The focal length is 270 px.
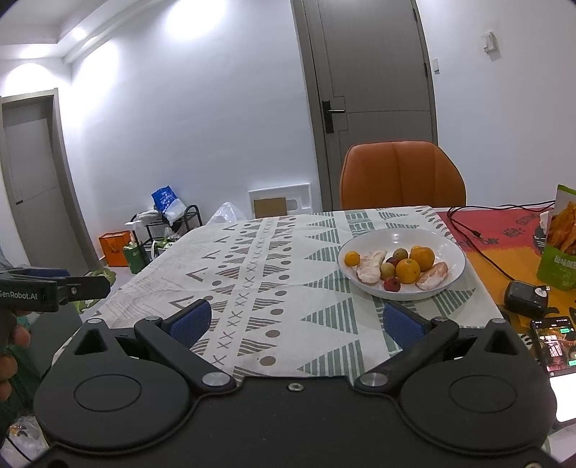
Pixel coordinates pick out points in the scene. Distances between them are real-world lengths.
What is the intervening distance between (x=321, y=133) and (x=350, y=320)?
1.644 metres

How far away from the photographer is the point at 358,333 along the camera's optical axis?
0.312 m

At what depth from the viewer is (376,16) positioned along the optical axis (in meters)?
1.338

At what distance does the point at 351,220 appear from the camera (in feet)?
2.110

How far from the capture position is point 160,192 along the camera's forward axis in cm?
191.9

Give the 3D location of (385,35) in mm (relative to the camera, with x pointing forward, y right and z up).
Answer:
(1390, 616, 1397)

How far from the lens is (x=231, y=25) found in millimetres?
1481

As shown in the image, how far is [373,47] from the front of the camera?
4.746 feet

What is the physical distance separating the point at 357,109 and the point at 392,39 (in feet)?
2.027

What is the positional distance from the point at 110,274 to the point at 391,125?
281.9cm

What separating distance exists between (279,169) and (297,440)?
194.1 cm

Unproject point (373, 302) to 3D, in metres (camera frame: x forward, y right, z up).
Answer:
(0.361, 0.109, -0.092)

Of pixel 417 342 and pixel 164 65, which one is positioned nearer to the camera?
pixel 417 342

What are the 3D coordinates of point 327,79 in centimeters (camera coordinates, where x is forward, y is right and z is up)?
(159.0, 21.2, 107.7)

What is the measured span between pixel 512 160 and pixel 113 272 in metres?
3.152

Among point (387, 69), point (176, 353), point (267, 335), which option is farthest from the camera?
point (387, 69)

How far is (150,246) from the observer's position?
2149 millimetres

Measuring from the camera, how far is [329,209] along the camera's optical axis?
1.973 meters

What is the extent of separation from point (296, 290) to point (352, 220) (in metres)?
0.291

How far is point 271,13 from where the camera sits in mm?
1420

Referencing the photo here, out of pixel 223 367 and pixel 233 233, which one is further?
pixel 233 233

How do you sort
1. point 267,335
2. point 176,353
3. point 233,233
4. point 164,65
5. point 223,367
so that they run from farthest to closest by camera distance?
point 164,65
point 233,233
point 267,335
point 223,367
point 176,353

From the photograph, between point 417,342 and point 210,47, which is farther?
point 210,47
